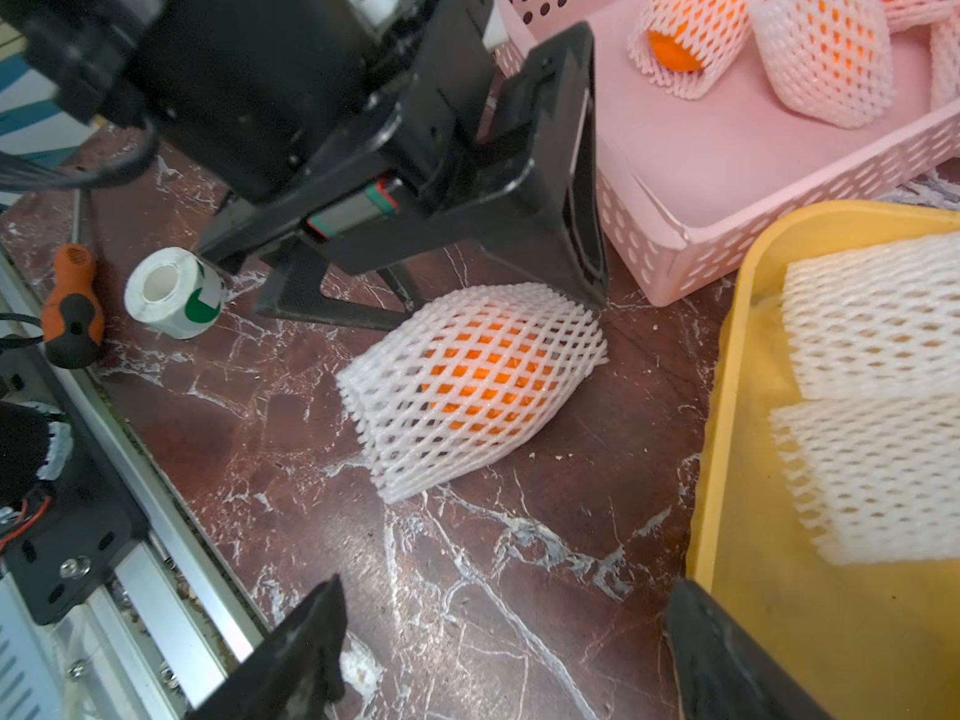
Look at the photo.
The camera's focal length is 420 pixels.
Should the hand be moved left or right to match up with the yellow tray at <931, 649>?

right

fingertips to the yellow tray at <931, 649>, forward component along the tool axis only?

2.0 inches

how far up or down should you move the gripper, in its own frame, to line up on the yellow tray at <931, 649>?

3.9 inches down

